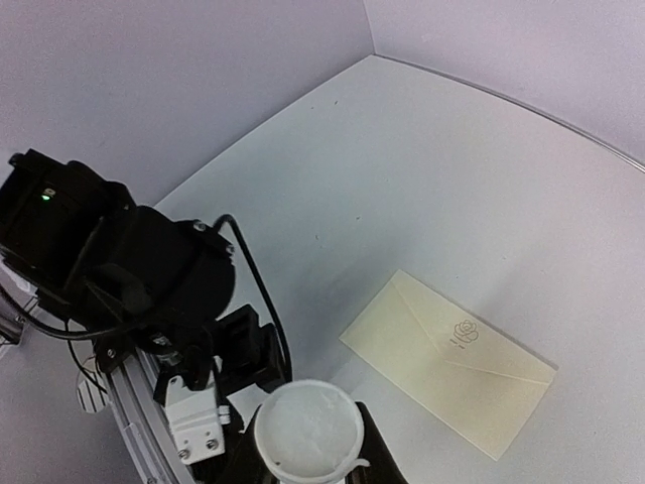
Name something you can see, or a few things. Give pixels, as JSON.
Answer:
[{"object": "white tube", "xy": [307, 429]}]

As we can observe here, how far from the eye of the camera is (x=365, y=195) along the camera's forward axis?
1.613 ft

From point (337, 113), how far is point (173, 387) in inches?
21.89

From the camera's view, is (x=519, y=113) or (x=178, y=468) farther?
(x=519, y=113)

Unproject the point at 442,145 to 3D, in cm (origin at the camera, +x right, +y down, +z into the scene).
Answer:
(20.1, -15.3, 50.7)

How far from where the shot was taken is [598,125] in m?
0.434

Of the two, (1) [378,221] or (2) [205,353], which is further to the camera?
(1) [378,221]

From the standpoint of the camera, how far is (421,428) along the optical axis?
0.981ft

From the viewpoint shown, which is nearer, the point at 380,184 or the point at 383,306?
the point at 383,306

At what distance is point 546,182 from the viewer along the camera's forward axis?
1.358 ft

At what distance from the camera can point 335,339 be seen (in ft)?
1.251

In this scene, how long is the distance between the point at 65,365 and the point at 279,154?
1.760 feet

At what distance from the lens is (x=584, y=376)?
26.8cm

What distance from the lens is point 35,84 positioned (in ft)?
1.243

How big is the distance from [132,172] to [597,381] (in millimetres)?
762

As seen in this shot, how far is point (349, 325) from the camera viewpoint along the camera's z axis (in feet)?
1.270

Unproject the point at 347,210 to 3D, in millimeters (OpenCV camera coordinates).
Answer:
(45, -46, 486)

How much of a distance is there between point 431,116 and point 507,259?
30.4cm
